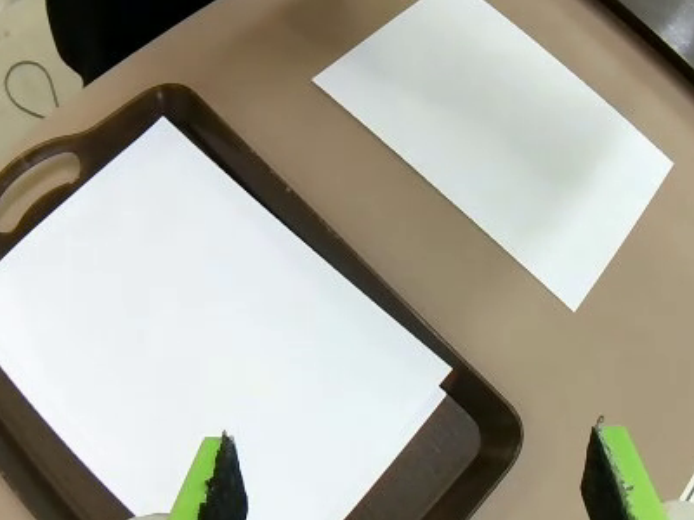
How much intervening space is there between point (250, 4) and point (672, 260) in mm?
457

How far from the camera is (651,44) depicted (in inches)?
24.14

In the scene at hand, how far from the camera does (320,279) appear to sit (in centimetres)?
45.7

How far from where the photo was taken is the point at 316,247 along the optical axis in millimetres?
458

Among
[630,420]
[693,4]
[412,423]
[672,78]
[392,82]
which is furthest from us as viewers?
[693,4]

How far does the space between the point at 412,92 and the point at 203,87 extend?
18.1cm

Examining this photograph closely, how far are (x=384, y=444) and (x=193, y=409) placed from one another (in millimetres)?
134

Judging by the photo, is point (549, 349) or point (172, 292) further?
point (549, 349)

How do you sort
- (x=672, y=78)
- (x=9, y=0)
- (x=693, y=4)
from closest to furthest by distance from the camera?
(x=672, y=78)
(x=693, y=4)
(x=9, y=0)

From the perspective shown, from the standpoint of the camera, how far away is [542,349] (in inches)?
18.65

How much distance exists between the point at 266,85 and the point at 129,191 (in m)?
0.147

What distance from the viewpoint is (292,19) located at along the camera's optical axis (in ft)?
1.784

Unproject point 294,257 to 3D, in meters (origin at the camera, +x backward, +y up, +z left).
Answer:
(-0.460, 0.002, 0.039)

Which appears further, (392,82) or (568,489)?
(392,82)

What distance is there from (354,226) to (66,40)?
51.1cm

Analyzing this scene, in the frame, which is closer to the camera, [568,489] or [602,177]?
[568,489]

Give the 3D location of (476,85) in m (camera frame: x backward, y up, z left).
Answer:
(-0.552, 0.160, -0.117)

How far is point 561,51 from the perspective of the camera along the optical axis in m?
0.588

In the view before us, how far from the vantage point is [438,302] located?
47.4 centimetres

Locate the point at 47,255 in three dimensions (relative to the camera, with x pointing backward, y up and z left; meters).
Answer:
(-0.430, 0.003, 0.223)

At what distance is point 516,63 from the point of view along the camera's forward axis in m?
0.571

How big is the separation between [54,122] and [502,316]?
15.54 inches

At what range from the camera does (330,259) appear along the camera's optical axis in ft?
1.499
